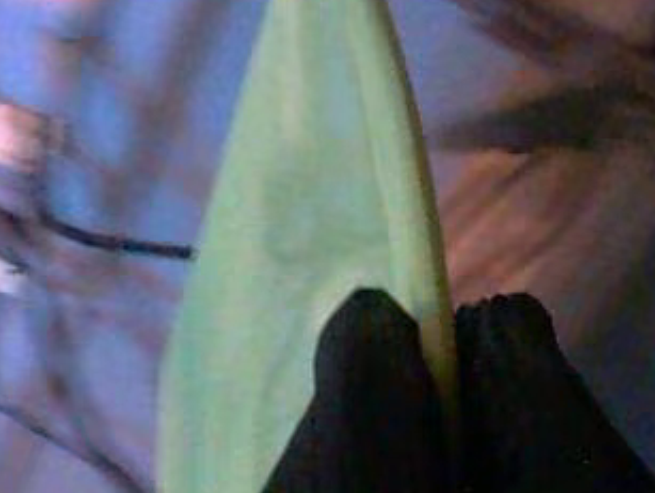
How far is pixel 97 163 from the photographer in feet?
1.498

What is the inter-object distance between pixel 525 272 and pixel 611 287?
0.043 m

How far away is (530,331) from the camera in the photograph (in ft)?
0.267

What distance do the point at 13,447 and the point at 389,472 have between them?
569 mm

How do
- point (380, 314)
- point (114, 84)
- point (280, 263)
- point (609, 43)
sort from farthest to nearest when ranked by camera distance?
point (114, 84)
point (609, 43)
point (280, 263)
point (380, 314)

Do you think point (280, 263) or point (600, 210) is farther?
point (600, 210)

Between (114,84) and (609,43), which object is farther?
(114,84)

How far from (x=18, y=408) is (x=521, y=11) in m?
0.414

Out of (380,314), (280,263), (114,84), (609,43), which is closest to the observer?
(380,314)

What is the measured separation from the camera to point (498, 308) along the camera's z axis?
0.086m

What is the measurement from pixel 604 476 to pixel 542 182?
1.041 ft

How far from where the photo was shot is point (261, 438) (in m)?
0.171

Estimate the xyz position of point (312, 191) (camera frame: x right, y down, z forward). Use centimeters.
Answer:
(-0.3, -1.0, 15.8)

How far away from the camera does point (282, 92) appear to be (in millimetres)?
172

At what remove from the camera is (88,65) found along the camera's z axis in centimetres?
42.8

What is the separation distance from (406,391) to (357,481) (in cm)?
1.2

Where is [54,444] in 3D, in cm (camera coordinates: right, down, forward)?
(-17.7, 12.9, 56.6)

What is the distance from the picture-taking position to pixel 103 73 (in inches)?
16.80

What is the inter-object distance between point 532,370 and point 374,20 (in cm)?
5.0

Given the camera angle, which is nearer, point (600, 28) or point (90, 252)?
point (600, 28)

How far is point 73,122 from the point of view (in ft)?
1.476

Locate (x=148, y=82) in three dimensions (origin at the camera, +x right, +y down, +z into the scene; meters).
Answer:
(-0.087, -0.080, 0.420)

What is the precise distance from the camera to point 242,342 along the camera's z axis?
19.3cm
